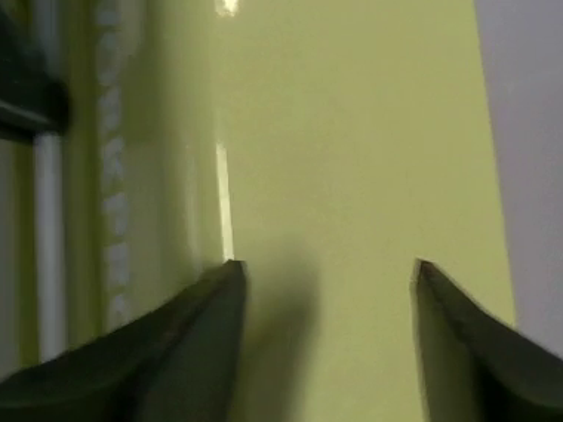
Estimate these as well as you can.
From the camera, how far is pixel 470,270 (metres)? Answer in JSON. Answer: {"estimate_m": 0.224}
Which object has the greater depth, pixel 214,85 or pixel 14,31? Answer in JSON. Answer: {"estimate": "pixel 14,31"}
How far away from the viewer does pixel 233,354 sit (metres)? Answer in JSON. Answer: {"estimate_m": 0.134}
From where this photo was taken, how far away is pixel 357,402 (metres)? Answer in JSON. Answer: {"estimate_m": 0.174}
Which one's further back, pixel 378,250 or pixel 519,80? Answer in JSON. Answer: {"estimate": "pixel 519,80"}
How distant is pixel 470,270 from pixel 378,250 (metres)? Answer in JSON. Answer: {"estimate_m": 0.055}
